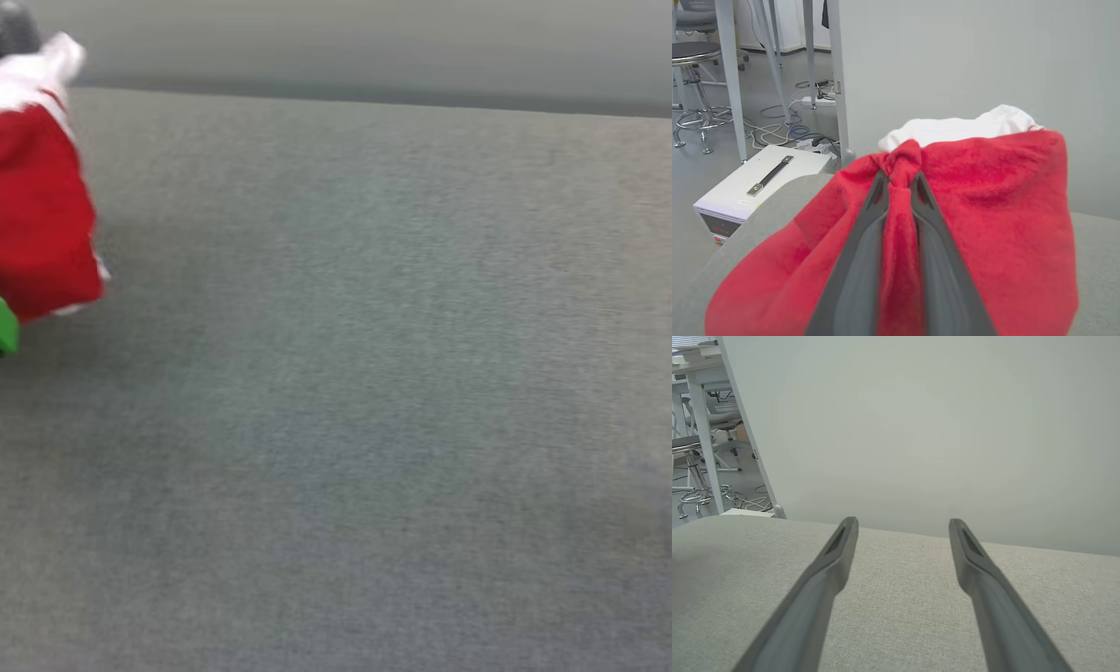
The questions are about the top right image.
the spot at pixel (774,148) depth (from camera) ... 2.7 ft
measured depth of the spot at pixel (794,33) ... 8.5 ft
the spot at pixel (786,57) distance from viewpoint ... 8.4 ft
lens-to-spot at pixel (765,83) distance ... 6.1 ft
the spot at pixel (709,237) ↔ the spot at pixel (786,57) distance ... 8.1 ft
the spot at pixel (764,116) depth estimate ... 4.5 ft
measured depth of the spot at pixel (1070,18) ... 1.3 ft
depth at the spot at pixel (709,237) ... 2.3 ft
